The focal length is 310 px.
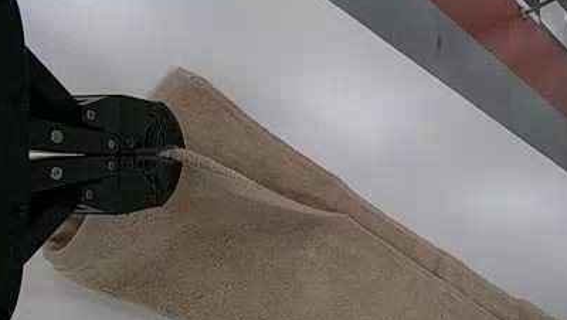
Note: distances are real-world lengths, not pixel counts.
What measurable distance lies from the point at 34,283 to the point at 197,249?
0.105 m

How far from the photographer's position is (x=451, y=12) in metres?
2.134

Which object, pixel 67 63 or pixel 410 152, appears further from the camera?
pixel 410 152

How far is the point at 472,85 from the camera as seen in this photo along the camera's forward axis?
2.056 m

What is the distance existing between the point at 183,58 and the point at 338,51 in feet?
0.625

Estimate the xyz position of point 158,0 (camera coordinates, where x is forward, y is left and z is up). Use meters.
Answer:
(0.280, 0.116, 0.147)

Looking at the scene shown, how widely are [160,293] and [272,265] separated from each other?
0.292 feet

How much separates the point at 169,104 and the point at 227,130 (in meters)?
0.056

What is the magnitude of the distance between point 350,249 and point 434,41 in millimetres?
2056

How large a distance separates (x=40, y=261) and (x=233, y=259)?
131 mm

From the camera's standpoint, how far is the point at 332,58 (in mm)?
370

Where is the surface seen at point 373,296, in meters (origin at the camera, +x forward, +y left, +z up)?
(0.305, -0.089, -0.136)

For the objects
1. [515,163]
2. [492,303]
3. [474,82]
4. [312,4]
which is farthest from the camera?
[474,82]

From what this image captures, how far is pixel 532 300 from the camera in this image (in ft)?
1.566

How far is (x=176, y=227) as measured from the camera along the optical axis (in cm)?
23.0

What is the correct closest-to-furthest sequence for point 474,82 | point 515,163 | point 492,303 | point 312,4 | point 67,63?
point 67,63
point 312,4
point 492,303
point 515,163
point 474,82

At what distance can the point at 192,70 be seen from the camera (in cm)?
28.3

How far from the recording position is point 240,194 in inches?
9.77

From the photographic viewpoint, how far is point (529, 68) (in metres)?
2.573

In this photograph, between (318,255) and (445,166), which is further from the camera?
(445,166)

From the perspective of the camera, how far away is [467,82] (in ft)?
6.653

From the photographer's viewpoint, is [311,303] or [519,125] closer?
[311,303]

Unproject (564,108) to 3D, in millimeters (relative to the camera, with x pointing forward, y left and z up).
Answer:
(2770, -2595, 477)
